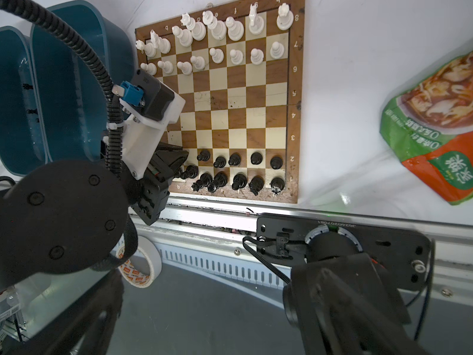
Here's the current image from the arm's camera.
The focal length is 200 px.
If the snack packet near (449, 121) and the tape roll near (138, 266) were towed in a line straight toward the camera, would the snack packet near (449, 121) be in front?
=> Yes.
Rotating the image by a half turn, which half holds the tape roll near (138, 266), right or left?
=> Right.
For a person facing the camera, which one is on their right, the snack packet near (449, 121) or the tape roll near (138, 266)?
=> The tape roll.
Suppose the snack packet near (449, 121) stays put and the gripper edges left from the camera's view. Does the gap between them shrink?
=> No.
